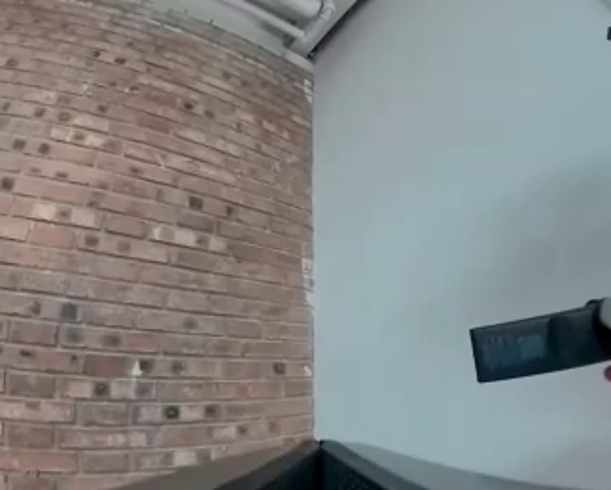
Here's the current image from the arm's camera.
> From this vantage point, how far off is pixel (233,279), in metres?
0.822 m.
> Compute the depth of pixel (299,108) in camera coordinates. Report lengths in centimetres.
Pixel (299,108) sits about 125.4 cm away.
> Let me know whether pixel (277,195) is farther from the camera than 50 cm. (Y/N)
Y
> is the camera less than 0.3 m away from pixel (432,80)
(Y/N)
N
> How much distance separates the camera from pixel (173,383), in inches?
24.7 in, roughly.
